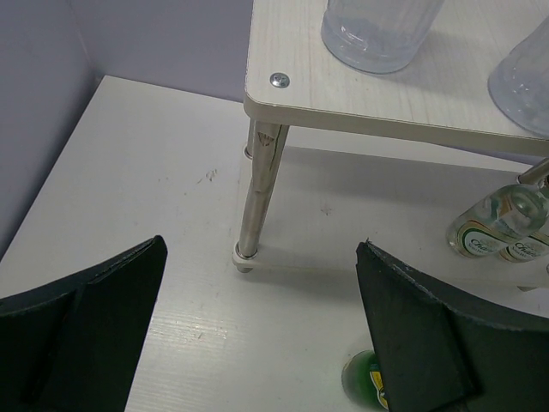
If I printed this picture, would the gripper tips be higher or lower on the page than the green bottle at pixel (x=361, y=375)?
The gripper tips are higher in the picture.
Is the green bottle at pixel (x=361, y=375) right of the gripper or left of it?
Right, as far as I can tell.
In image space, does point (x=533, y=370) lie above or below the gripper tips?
In the photo, point (x=533, y=370) is below the gripper tips.
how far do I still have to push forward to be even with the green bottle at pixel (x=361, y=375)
That'd be 0.015 meters.
